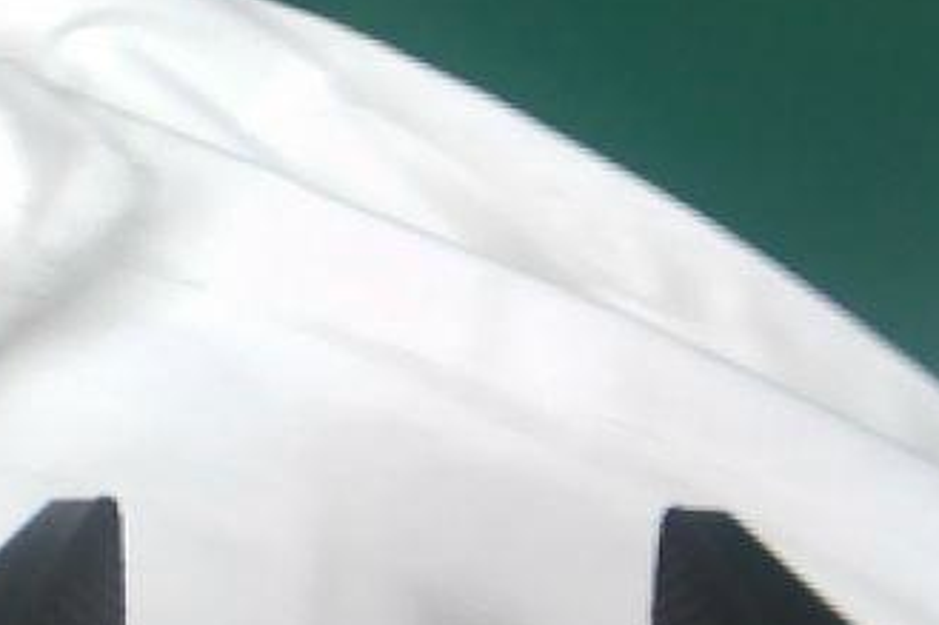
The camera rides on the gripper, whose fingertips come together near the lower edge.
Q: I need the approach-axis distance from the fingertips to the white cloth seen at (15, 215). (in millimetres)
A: Looks like 143 mm.
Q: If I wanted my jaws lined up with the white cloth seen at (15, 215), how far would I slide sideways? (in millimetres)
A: From here, 67 mm to the left.
